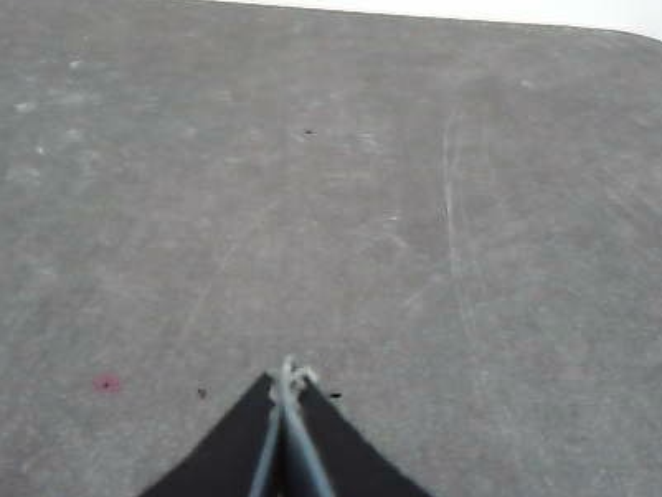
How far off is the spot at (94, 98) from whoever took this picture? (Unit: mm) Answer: approx. 507 mm
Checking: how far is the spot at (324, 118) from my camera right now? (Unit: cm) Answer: approx. 52.6 cm
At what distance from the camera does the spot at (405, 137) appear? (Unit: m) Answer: approx. 0.512 m
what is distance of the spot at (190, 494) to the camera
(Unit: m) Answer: approx. 0.085 m
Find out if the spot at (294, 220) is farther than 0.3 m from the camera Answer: yes
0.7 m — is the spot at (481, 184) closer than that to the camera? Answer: yes
